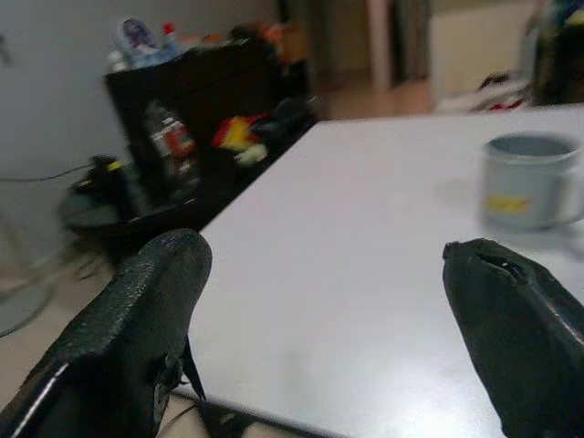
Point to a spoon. I don't see any spoon in this image.
